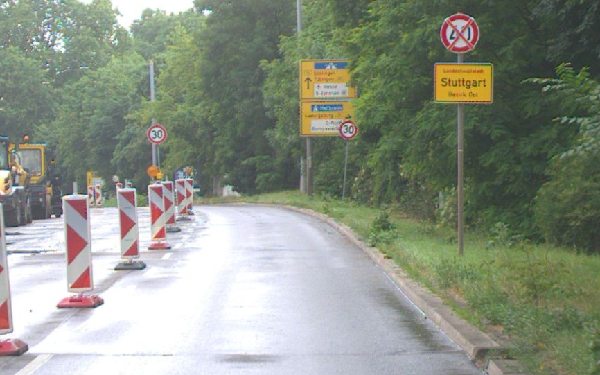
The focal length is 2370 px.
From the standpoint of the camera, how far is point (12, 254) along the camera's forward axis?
1978 centimetres

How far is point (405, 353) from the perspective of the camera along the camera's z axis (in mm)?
19523

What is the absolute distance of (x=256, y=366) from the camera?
727 inches

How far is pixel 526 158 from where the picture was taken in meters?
47.0

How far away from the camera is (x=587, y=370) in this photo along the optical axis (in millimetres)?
16583

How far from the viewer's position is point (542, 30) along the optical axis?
5111 cm

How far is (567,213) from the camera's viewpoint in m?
43.6

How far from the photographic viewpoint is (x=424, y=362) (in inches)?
737
